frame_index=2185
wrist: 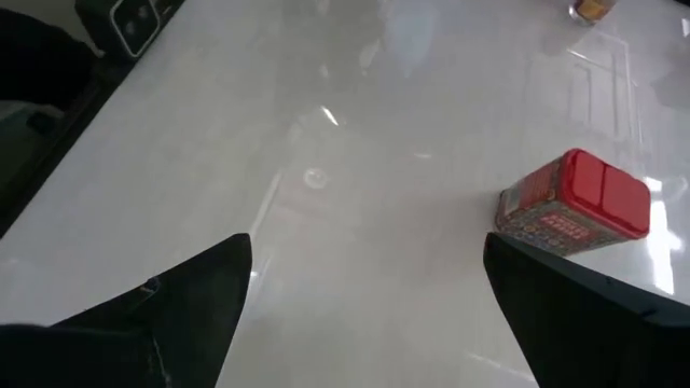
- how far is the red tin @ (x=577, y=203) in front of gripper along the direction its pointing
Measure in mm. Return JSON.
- {"value_mm": 116}
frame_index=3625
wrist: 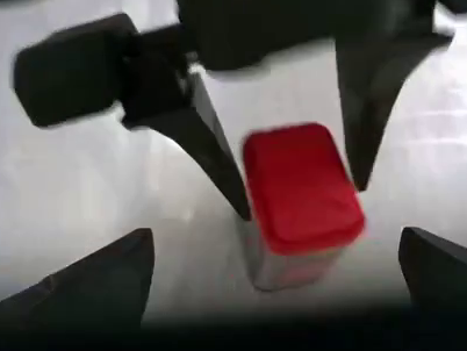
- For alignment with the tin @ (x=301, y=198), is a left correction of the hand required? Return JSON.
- {"value": false}
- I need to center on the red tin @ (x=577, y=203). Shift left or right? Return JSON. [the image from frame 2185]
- {"value": "right"}
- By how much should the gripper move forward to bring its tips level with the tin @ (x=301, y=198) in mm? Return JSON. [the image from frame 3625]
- {"value_mm": 55}
